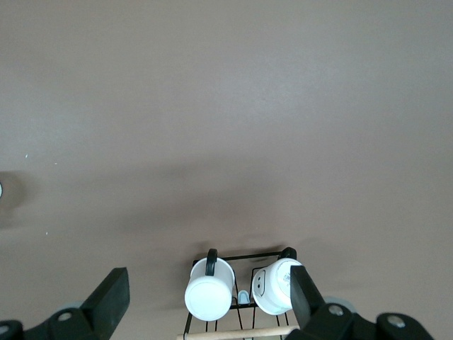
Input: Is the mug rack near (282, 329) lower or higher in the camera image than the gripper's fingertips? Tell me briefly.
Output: The mug rack near (282, 329) is lower in the camera image.
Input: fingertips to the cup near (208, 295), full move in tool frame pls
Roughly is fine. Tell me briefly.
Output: That's 2 centimeters left, 20 centimeters down and 30 centimeters forward.
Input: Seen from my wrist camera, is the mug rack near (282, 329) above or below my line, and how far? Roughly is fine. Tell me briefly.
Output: Estimate: 25 centimeters down.
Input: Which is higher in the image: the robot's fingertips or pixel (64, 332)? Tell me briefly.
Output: The robot's fingertips are higher in the image.
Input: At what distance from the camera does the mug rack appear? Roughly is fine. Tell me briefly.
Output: About 48 centimeters.
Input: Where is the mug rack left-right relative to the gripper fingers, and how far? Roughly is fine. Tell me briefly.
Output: Close to 11 centimeters right.
